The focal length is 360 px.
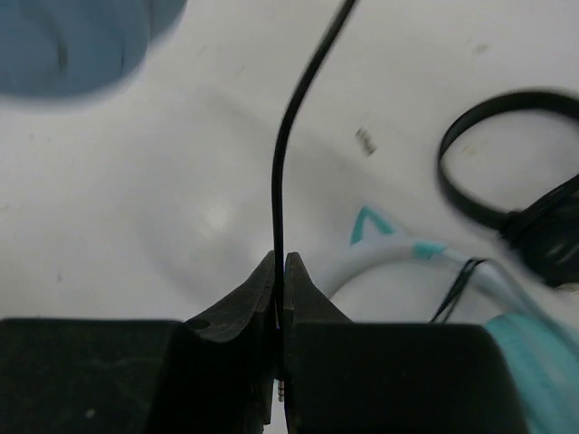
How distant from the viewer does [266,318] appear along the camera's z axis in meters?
0.084

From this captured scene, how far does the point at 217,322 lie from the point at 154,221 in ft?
1.021

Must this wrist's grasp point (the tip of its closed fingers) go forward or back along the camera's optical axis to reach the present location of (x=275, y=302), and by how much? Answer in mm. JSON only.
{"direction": "back", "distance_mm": 53}

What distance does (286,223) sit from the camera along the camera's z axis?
33.9 centimetres

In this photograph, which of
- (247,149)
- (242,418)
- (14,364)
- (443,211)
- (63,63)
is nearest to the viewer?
(14,364)

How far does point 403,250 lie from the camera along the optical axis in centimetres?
28.8

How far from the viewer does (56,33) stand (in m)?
0.087

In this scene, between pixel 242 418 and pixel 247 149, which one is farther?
pixel 247 149

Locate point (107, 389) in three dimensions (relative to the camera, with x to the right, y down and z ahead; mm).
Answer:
(-16, 15, 30)

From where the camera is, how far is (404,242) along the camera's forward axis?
11.26 inches

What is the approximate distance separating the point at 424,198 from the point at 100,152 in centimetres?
35.2

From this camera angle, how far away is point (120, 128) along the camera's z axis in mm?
407

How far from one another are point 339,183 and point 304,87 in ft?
0.389

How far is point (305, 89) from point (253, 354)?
1.180 ft

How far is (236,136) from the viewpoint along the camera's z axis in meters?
0.381

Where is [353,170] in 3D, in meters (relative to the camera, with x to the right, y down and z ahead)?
(0.055, -0.043, 0.348)

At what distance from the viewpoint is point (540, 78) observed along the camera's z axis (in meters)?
0.355

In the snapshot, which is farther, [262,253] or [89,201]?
[89,201]

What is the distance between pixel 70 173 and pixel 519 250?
45.1 cm

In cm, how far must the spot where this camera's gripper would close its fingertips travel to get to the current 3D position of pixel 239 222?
20.3

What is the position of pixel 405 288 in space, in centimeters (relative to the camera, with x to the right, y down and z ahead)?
(9.2, 6.3, 30.0)

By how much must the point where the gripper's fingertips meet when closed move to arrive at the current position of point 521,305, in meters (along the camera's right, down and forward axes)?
(0.162, 0.044, 0.095)

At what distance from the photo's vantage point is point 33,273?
0.358m

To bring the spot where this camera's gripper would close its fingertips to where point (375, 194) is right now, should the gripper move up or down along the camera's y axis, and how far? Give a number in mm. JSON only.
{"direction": "up", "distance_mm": 38}

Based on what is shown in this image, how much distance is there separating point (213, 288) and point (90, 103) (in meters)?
0.286

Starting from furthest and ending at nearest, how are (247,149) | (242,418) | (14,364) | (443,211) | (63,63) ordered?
(247,149)
(443,211)
(63,63)
(242,418)
(14,364)

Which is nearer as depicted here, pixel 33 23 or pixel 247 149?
pixel 33 23
